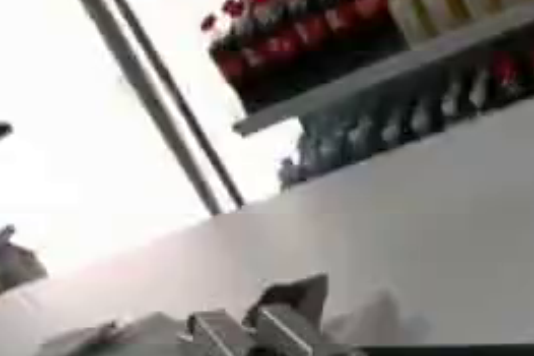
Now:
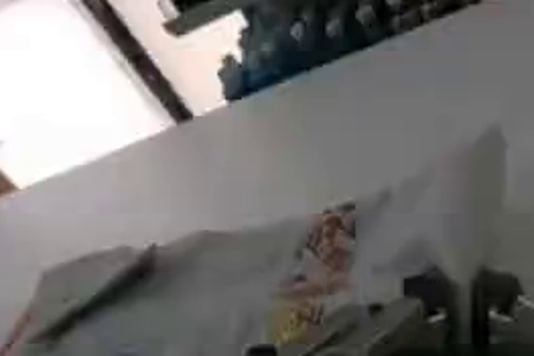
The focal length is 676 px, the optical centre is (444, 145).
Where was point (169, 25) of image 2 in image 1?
[237, 125]
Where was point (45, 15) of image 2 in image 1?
[119, 115]
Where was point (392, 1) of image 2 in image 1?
[447, 109]
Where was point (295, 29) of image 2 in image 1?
[351, 133]
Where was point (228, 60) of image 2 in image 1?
[286, 160]
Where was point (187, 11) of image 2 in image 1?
[256, 112]
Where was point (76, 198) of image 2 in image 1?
[185, 252]
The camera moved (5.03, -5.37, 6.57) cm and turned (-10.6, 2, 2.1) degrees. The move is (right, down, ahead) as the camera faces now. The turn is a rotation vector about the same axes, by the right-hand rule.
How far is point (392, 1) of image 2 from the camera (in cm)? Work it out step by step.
Match in image 1: (447, 109)
Lens distortion: small
Without the rotation = (447, 109) rotated by (10.6, -2, -2.1) degrees = (419, -19)
Disparity in x = 419 − 392 = 27 px
Pixels from centre = 419 − 444 = -25 px
Depth = (focal length × move right − pixels from centre × move ahead) / disparity = (676 × 5.03 − (-25) × 6.57) / 27 = (3400.28 − (-164.25)) / 27 = 3564.53 / 27 = 132.0 cm
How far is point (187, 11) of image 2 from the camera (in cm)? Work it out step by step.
Match in image 1: (256, 112)
Lens distortion: small
Without the rotation = (256, 112) rotated by (10.6, -2, -2.1) degrees = (222, -9)
Disparity in x = 222 − 187 = 35 px
Pixels from centre = 222 − 444 = -222 px
Depth = (focal length × move right − pixels from centre × move ahead) / disparity = (676 × 5.03 − (-222) × 6.57) / 35 = (3400.28 − (-1458.54)) / 35 = 4858.82 / 35 = 138.8 cm
